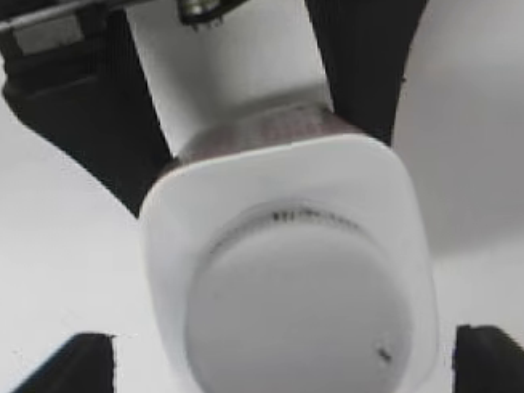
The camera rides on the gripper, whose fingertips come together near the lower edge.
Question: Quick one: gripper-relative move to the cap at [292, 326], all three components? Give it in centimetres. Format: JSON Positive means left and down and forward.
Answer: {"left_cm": -0.1, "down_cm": -0.4, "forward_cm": 1.1}

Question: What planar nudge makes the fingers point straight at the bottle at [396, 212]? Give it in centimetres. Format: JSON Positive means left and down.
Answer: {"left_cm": -2.2, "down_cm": -1.2}

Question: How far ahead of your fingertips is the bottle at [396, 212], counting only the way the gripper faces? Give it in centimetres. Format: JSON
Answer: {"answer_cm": 4.0}

